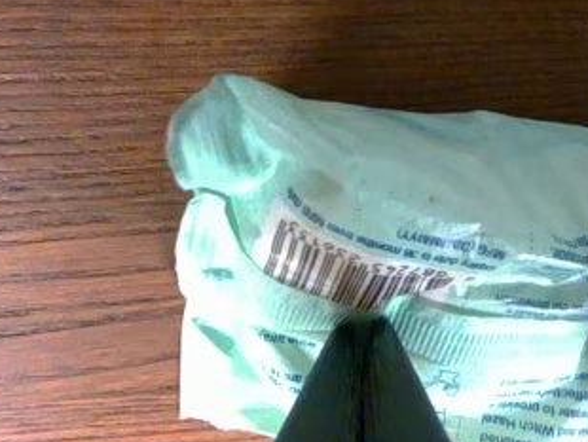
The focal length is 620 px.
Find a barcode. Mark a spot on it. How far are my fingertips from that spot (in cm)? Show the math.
Where the fingertips would meet: pixel (361, 357), depth ≈ 9.5 cm
Barcode: pixel (313, 264), depth ≈ 9.4 cm
Ahead = object depth - fingertip depth = 9.4 - 9.5 = -0.1 cm
Right of the fingertips ≈ -0.7 cm
Down from the fingertips ≈ -1.5 cm
Straight-line distance = sqrt(ahead^2 + right^2 + down^2) = sqrt((-0.1)^2 + (-0.7)^2 + (-1.5)^2) = 1.7 cm
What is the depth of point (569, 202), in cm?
9.4
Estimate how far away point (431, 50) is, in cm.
10.4
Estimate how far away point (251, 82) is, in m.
0.10
